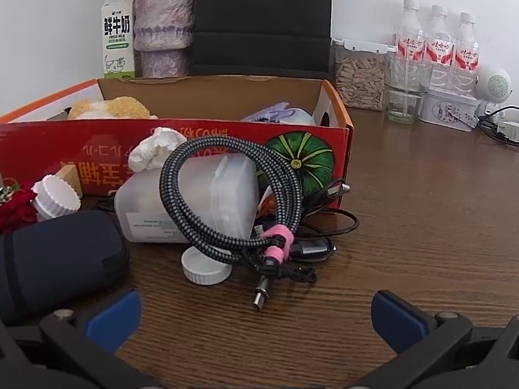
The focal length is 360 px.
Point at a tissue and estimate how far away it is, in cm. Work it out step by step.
Position in the image: (154, 150)
Endpoints: (133, 172), (175, 130)
Apparent size = √((175 − 133)² + (172 − 130)²) = 59 px
Physical size ≈ 4.0 cm
Depth = focal length × physical size ÷ apparent size = 360 × 4.0 ÷ 59 = 24.4 cm
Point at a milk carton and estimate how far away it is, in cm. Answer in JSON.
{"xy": [116, 10], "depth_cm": 62.7}
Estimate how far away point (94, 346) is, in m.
0.070
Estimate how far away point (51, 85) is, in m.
0.842
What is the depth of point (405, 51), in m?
0.583
